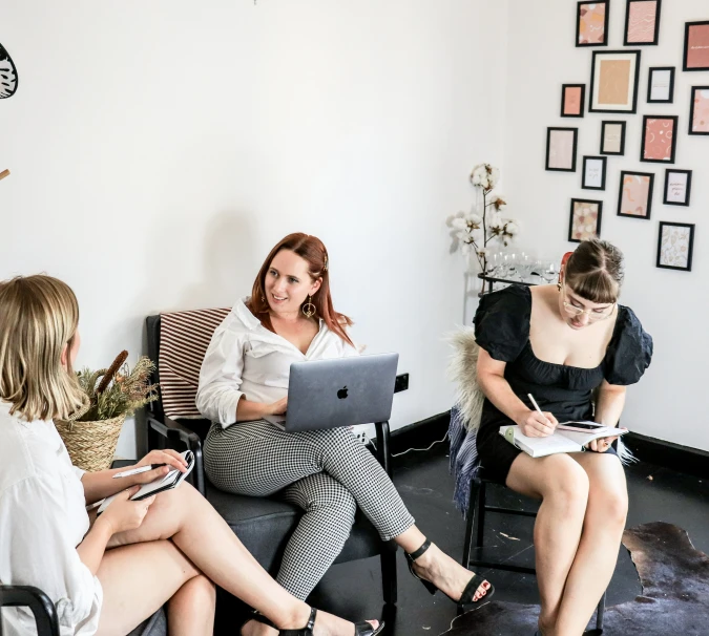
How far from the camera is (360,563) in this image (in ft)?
9.37

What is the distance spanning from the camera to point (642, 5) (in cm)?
345

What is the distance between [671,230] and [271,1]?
72.7 inches

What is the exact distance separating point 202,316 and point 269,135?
27.1 inches

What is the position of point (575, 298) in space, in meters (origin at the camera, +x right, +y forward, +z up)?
(0.63, 2.46, 0.06)

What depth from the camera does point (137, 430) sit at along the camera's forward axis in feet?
9.06

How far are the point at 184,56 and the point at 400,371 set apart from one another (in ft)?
5.38

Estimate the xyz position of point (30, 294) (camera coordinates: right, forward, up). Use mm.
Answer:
(-592, 1570, 43)

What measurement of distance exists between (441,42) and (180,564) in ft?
8.12

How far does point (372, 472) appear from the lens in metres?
2.41

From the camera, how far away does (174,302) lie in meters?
2.81

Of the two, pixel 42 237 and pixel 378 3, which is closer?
pixel 42 237

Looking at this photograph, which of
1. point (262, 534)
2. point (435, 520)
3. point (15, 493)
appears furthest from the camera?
point (435, 520)

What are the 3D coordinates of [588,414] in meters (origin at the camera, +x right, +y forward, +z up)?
(0.74, 2.71, -0.30)

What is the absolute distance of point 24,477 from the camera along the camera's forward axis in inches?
59.4

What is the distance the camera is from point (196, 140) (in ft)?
9.09

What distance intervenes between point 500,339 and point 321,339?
1.85ft

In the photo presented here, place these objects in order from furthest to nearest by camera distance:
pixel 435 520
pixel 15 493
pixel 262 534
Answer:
pixel 435 520, pixel 262 534, pixel 15 493

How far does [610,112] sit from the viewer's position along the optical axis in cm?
364

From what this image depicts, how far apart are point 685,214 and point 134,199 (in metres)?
2.19

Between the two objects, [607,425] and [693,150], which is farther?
[693,150]

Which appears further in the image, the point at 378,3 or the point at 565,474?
the point at 378,3

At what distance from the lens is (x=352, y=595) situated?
105 inches
